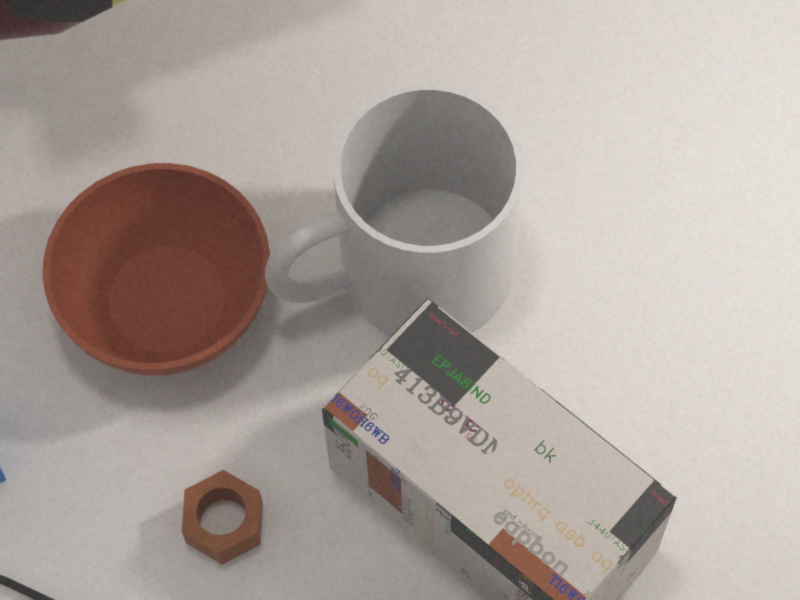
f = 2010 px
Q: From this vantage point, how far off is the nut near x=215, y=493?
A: 85.6 cm, roughly.
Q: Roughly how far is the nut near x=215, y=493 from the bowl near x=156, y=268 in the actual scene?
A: Estimated: 11.3 cm.
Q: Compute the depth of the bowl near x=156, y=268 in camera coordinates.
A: Maybe 90.7 cm.
